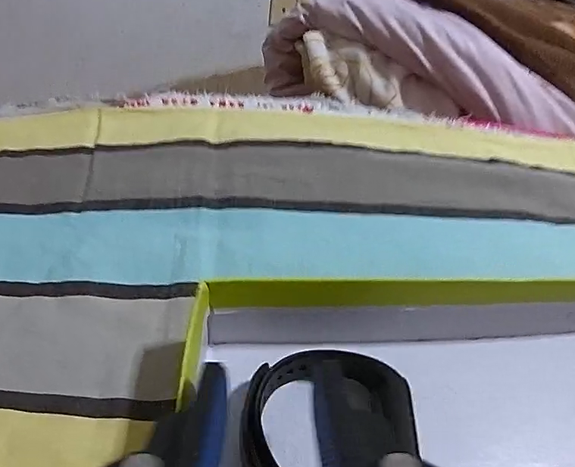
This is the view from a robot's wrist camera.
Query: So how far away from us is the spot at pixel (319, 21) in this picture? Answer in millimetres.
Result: About 551 millimetres.
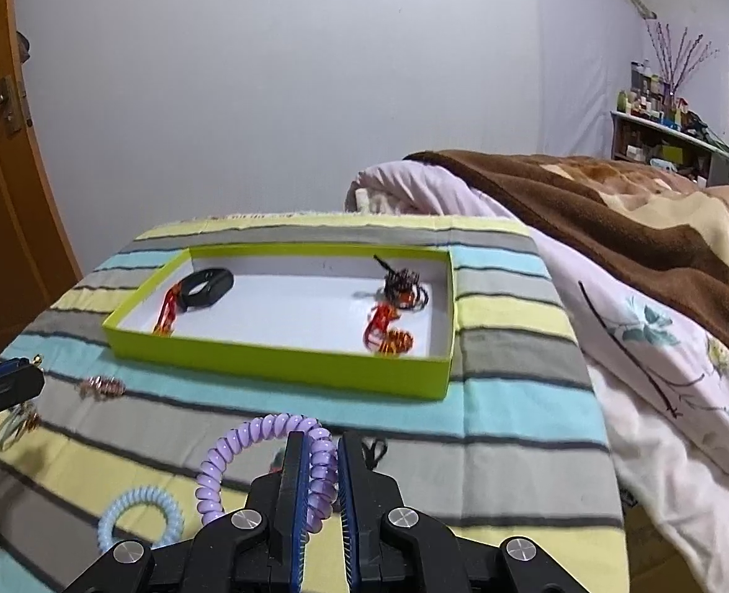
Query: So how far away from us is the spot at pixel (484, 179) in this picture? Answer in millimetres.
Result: About 666 millimetres.
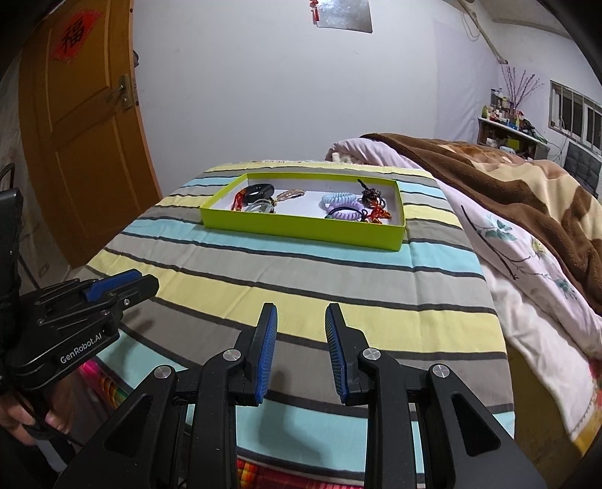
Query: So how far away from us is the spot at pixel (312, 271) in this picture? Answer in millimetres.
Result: About 242 millimetres.
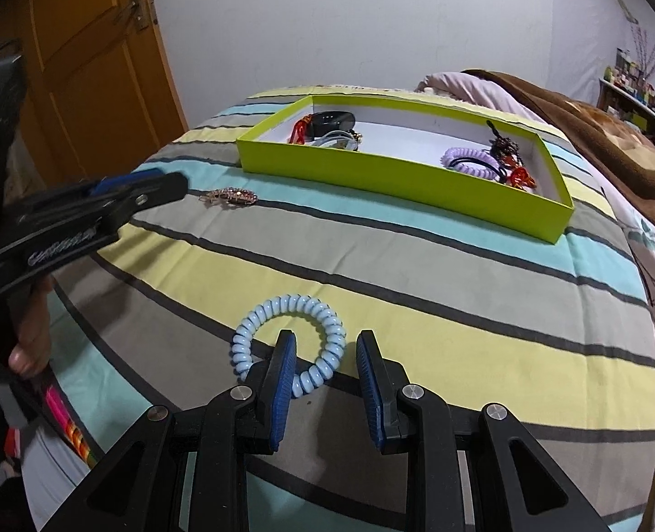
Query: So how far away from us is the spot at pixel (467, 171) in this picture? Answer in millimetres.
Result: About 204 millimetres.
